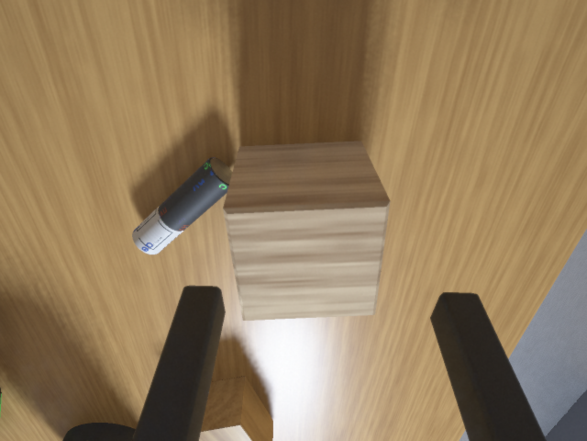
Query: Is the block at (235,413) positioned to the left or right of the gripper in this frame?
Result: Left
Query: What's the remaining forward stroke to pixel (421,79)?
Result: 6.1 cm
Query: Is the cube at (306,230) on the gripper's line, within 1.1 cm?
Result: No
